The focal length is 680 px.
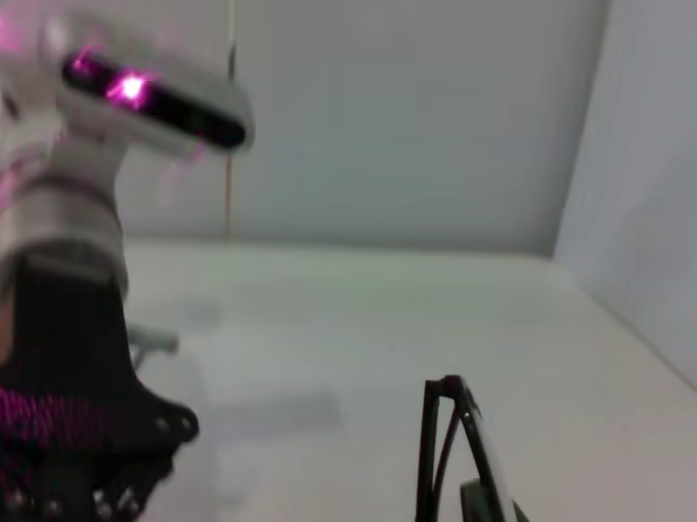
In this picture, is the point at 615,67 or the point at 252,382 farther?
the point at 615,67

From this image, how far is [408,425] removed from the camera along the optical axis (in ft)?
1.628

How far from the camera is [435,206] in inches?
30.65

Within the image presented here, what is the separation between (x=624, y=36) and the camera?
70.7 cm

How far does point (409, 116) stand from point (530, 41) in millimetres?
149

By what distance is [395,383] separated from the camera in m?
0.543

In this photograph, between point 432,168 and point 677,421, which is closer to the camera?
point 677,421

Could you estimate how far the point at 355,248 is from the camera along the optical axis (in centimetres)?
78.9

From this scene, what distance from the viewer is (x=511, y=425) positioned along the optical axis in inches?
20.13

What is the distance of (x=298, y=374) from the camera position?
537mm

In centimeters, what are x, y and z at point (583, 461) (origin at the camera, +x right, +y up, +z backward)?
(16.6, -14.2, -48.4)

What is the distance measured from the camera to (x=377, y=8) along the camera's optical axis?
678mm

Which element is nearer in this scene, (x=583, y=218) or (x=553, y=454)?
(x=553, y=454)

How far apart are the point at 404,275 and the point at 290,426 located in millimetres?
296

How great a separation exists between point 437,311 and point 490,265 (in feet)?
0.513

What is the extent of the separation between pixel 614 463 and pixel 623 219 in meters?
0.309

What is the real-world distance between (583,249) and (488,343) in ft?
0.764

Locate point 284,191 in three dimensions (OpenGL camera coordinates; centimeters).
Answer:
(-6.9, 7.5, -73.5)

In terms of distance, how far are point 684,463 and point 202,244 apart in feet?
1.637

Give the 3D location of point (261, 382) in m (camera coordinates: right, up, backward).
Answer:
(-0.067, -0.093, -0.521)

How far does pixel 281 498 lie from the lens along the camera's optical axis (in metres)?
0.413
